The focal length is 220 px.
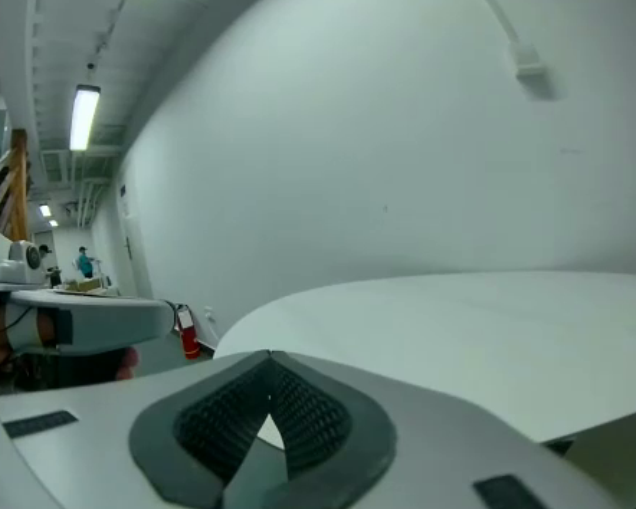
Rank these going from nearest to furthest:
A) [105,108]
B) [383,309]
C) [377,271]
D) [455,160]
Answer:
[383,309], [455,160], [377,271], [105,108]

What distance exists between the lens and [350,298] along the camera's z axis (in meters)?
0.55

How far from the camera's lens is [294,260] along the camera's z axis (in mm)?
919

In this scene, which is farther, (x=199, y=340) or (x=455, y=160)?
(x=199, y=340)

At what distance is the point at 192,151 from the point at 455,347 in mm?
1525

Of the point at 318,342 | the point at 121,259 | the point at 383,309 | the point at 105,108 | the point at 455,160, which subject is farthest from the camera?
the point at 121,259

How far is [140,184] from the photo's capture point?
168.8cm

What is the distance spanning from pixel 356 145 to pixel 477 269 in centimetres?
53.7

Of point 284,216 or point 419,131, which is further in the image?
point 284,216

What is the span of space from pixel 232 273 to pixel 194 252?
0.41 m

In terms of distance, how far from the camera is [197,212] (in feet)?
4.00

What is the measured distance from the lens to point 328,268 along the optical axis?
2.757ft

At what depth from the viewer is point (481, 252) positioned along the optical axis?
0.58 meters

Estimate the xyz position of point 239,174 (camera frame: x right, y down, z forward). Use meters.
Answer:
(-0.376, -0.395, 0.979)

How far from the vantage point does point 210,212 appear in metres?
1.15

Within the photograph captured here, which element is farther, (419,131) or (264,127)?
(264,127)

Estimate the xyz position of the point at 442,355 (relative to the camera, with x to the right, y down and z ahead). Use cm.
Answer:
(18.5, 14.6, 29.1)

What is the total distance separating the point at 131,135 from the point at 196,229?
1770mm

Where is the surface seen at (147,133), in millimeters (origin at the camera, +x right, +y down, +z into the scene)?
(-1531, -1143, 1459)

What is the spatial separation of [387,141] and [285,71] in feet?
1.78

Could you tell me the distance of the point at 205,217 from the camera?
1.19m

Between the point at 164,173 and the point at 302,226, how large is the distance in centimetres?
135.1

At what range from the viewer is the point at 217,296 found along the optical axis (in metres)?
1.28
